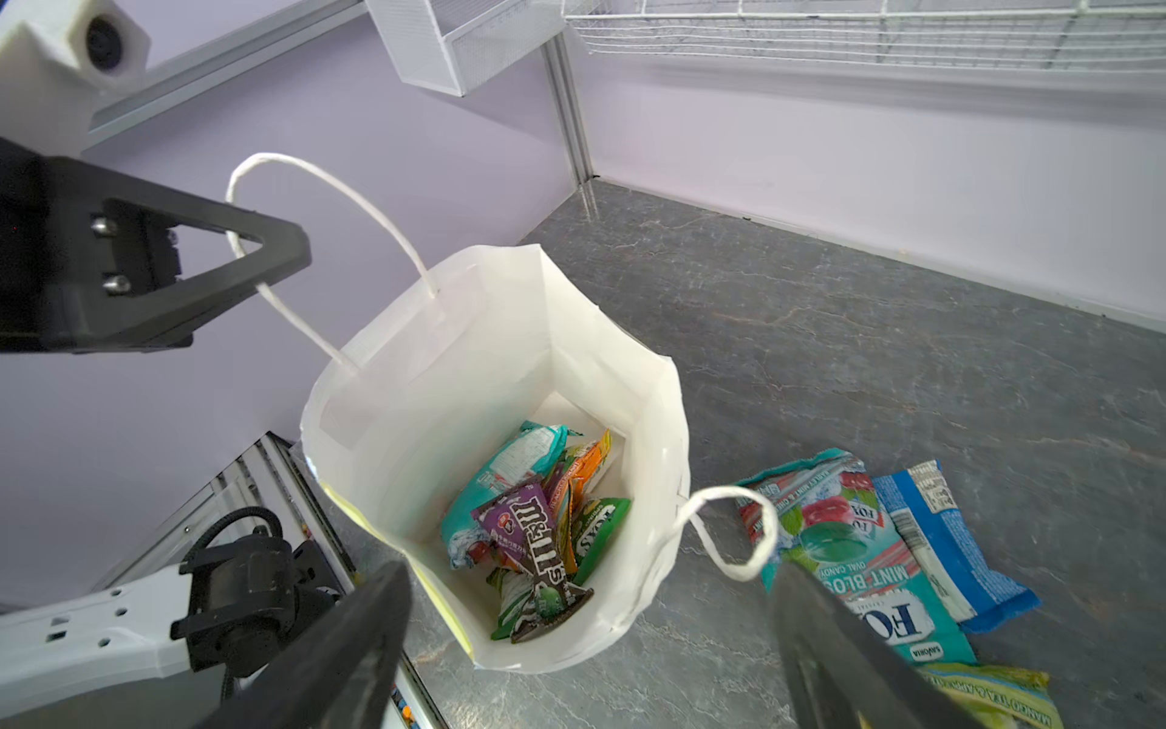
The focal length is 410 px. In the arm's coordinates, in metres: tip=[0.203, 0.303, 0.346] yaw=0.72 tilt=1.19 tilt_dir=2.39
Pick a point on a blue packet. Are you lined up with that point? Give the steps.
Blue packet: pixel (981, 596)
Where the gripper would land if lowered straight down: (685, 695)
Gap right in the picture ≈ 0.234 m
Gap up in the picture ≈ 0.053 m
Picture right, in the arm's axes = (cos(yaw), sin(yaw)) = (cos(0.72), sin(0.72)) = (0.752, 0.659)
Picture up, in the arm's axes = (-sin(yaw), cos(yaw)) = (-0.659, 0.752)
Move = gap right × picture right + gap up × picture up = 0.234 × (0.752, 0.659) + 0.053 × (-0.659, 0.752) = (0.141, 0.194) m
Target = tip + move = (0.203, 0.303) + (0.141, 0.194) = (0.344, 0.497) m
Distance to move = √(0.141² + 0.194²) = 0.240 m
Lined up (within 0.02 m)? 0.240 ≥ 0.02, so no
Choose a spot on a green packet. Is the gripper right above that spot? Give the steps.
Green packet: pixel (601, 514)
Where the gripper would land if lowered straight down: (685, 695)
Gap right in the picture ≈ -0.046 m
Gap up in the picture ≈ 0.107 m
Picture right, in the arm's axes = (cos(yaw), sin(yaw)) = (cos(0.72), sin(0.72)) = (0.752, 0.659)
Picture up, in the arm's axes = (-sin(yaw), cos(yaw)) = (-0.659, 0.752)
Move = gap right × picture right + gap up × picture up = -0.046 × (0.752, 0.659) + 0.107 × (-0.659, 0.752) = (-0.105, 0.050) m
Target = tip + move = (0.203, 0.303) + (-0.105, 0.050) = (0.098, 0.353) m
Distance to move = √((-0.105)² + 0.050²) = 0.116 m
Lined up (within 0.02 m)? 0.116 ≥ 0.02, so no
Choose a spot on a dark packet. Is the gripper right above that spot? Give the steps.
Dark packet: pixel (512, 517)
Where the gripper would land if lowered straight down: (685, 695)
Gap right in the picture ≈ -0.108 m
Gap up in the picture ≈ 0.094 m
Picture right, in the arm's axes = (cos(yaw), sin(yaw)) = (cos(0.72), sin(0.72)) = (0.752, 0.659)
Picture up, in the arm's axes = (-sin(yaw), cos(yaw)) = (-0.659, 0.752)
Move = gap right × picture right + gap up × picture up = -0.108 × (0.752, 0.659) + 0.094 × (-0.659, 0.752) = (-0.143, 0.000) m
Target = tip + move = (0.203, 0.303) + (-0.143, 0.000) = (0.060, 0.303) m
Distance to move = √((-0.143)² + 0.000²) = 0.143 m
Lined up (within 0.02 m)? 0.143 ≥ 0.02, so no
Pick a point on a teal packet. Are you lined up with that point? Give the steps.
Teal packet: pixel (835, 527)
Where the gripper would land if lowered straight down: (685, 695)
Gap right in the picture ≈ 0.149 m
Gap up in the picture ≈ 0.106 m
Picture right, in the arm's axes = (cos(yaw), sin(yaw)) = (cos(0.72), sin(0.72)) = (0.752, 0.659)
Picture up, in the arm's axes = (-sin(yaw), cos(yaw)) = (-0.659, 0.752)
Move = gap right × picture right + gap up × picture up = 0.149 × (0.752, 0.659) + 0.106 × (-0.659, 0.752) = (0.042, 0.178) m
Target = tip + move = (0.203, 0.303) + (0.042, 0.178) = (0.245, 0.481) m
Distance to move = √(0.042² + 0.178²) = 0.183 m
Lined up (within 0.02 m)? 0.183 ≥ 0.02, so no
